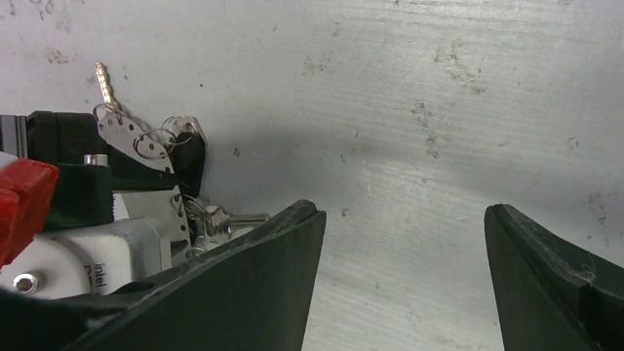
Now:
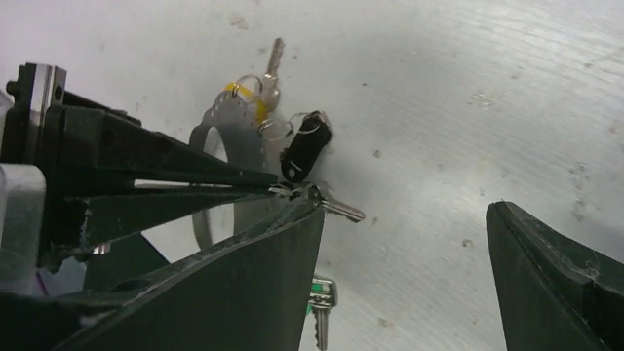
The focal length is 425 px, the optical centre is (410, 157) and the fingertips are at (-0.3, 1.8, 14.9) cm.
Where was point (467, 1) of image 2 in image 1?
out of view
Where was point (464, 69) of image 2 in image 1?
[288, 41]
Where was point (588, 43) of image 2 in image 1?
out of view
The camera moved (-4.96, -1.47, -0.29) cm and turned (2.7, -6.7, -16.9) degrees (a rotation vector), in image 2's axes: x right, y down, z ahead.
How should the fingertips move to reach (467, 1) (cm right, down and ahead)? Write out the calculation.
Same point in image 1: out of view, so can't triangulate
Depth ≈ 23.4 cm
Right of the camera = (x − centre x) × depth / focal length = (467 − 410) × 23.4 / 425 = 3.1 cm
Down from the camera = (y − centre y) × depth / focal length = (1 − 157) × 23.4 / 425 = -8.6 cm
From the fingertips = (right, down, depth) − fingertips = (3.1, -8.6, 23.4) − (-0.3, 1.8, 14.9) = (3.4, -10.4, 8.5) cm
Between the fingers? no
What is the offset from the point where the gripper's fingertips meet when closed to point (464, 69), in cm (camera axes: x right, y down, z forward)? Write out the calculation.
Same point in image 1: (288, 41)
Lens distortion: small
With the camera's turn undone = (288, 41) rotated by (-2.7, 6.7, 16.9) degrees = (375, 42)
Disparity in x = 375 − 464 = -89 px
Pixels from centre = 375 − 410 = -35 px
Depth = (focal length × move right − pixels from centre × move ahead) / disparity = (425 × (-4.96) − (-35) × (-0.29)) / (-89) = (-2108 − 10.15) / (-89) = -2118.15 / (-89) = 23.8 cm
Right of the camera = (x − centre x) × depth / focal length = (464 − 410) × 23.8 / 425 = 3.0 cm
Down from the camera = (y − centre y) × depth / focal length = (69 − 157) × 23.8 / 425 = -4.9 cm
From the fingertips = (right, down, depth) − fingertips = (3.0, -4.9, 23.8) − (-0.3, 1.8, 14.9) = (3.3, -6.7, 8.9) cm
Between the fingers? no
